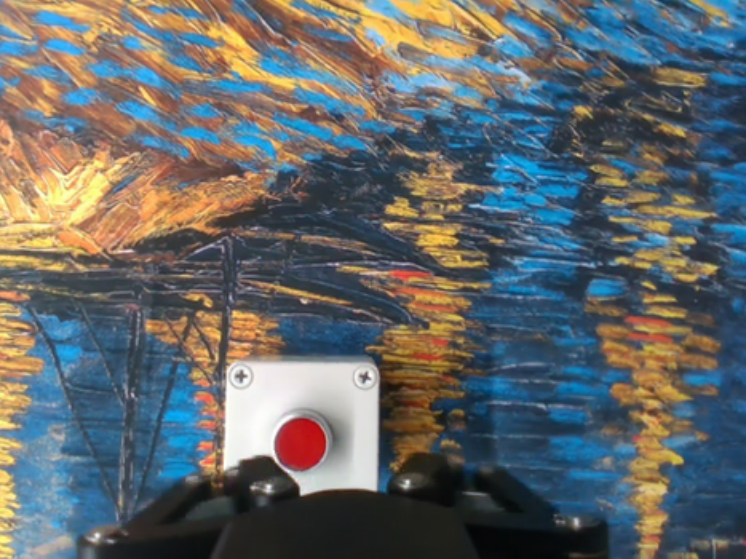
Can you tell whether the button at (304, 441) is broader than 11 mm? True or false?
true
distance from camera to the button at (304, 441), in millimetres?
Around 309 mm.
